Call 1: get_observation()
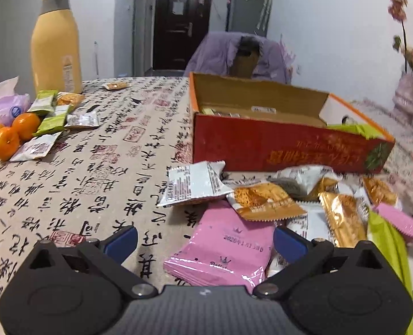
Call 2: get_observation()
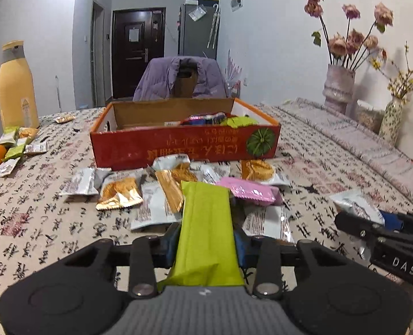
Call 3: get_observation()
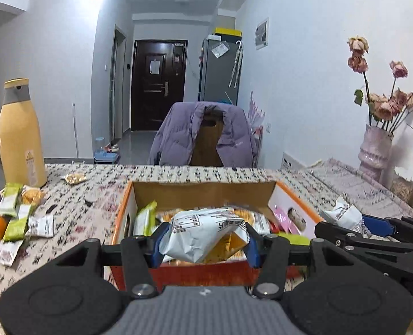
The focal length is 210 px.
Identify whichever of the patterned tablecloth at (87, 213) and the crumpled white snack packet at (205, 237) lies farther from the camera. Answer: the patterned tablecloth
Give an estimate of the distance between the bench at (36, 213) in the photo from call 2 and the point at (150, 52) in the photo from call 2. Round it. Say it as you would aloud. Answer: four hundred seventy-seven centimetres
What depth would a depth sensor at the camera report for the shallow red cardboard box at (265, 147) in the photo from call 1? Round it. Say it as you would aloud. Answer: twenty-three centimetres
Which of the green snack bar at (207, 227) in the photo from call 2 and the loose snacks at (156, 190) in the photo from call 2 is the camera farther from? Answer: the loose snacks
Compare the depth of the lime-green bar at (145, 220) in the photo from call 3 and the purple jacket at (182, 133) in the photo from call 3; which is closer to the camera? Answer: the lime-green bar
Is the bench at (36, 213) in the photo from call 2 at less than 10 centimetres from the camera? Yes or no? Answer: no
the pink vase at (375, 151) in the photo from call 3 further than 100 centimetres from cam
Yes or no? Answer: no
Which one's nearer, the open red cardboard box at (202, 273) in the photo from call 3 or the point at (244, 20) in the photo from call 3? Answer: the open red cardboard box at (202, 273) in the photo from call 3
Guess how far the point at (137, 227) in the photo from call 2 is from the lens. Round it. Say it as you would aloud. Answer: twenty-two centimetres
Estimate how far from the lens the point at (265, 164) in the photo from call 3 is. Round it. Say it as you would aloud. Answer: two hundred centimetres
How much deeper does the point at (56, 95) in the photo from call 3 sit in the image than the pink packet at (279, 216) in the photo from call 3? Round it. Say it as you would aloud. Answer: one hundred eighty-one centimetres
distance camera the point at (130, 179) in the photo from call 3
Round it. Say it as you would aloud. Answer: fifty-eight centimetres
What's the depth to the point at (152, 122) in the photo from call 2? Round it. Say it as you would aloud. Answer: fifty-three centimetres
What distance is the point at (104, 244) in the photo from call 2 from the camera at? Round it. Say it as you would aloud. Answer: nine centimetres
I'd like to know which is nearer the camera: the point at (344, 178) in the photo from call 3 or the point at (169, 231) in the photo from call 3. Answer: the point at (169, 231) in the photo from call 3
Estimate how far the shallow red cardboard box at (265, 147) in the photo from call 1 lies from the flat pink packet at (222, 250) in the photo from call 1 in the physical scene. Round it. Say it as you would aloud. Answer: thirteen centimetres
